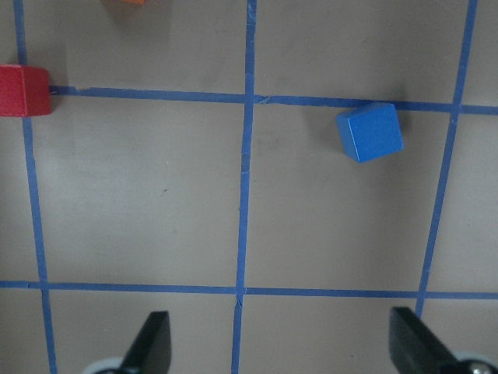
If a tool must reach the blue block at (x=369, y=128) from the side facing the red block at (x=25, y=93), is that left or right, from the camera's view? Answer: Left.
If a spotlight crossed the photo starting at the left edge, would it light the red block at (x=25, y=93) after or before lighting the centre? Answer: Before.
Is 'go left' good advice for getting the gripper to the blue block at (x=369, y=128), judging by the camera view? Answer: No.
